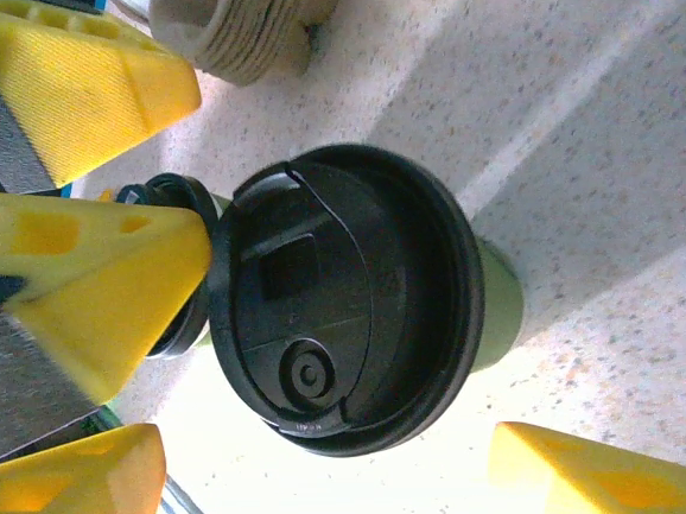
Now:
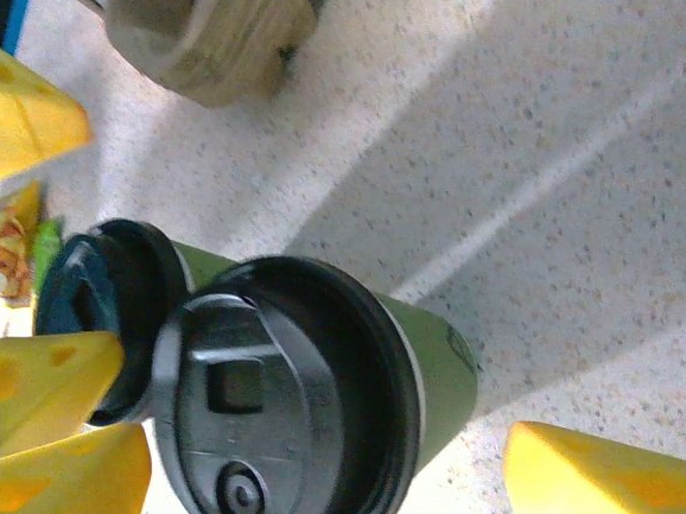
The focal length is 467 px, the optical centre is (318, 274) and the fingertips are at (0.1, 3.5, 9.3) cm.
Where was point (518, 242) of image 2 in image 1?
[538, 160]
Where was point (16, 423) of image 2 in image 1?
[67, 279]
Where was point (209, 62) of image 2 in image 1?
[237, 38]
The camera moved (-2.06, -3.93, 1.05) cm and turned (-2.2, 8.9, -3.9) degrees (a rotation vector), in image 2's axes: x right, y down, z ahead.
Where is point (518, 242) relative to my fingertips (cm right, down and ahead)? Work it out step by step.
Match in image 1: (538, 160)
Lens distortion: small
Corrected for the turn = (538, 160) rotated by (2.2, -8.9, 3.9) degrees = (464, 160)
Parallax in y = 160 - 242 = -82 px
Pixels from centre = 160 - 274 = -114 px
Depth = (focal length * move down - pixels from centre * move ahead) / parallax = (467 * (-3.93) - (-114) * 1.05) / (-82) = (-1835.31 - (-119.7)) / (-82) = -1715.61 / (-82) = 20.9 cm
Right of the camera = (x - centre x) * depth / focal length = (518 - 318) * 20.9 / 467 = 9.0 cm
Down from the camera = (y - centre y) * depth / focal length = (242 - 274) * 20.9 / 467 = -1.4 cm
Offset = (right, down, depth) - fingertips = (9.0, -1.4, 20.9) - (0.1, 3.5, 9.3) = (8.9, -4.9, 11.6) cm
Between the fingers? no
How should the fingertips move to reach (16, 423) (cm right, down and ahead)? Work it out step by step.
Match in image 1: (67, 279)
Lens distortion: small
Corrected for the turn = (67, 279) rotated by (2.2, -8.9, 3.9) degrees = (-35, 239)
Parallax in y = 239 - 423 = -184 px
Pixels from centre = 239 - 274 = -35 px
Depth = (focal length * move down - pixels from centre * move ahead) / parallax = (467 * (-3.93) - (-35) * 1.05) / (-184) = (-1835.31 - (-36.75)) / (-184) = -1798.56 / (-184) = 9.8 cm
Right of the camera = (x - centre x) * depth / focal length = (16 - 318) * 9.8 / 467 = -6.3 cm
Down from the camera = (y - centre y) * depth / focal length = (423 - 274) * 9.8 / 467 = 3.1 cm
Offset = (right, down, depth) - fingertips = (-6.3, 3.1, 9.8) - (0.1, 3.5, 9.3) = (-6.4, -0.4, 0.5) cm
Between the fingers? no
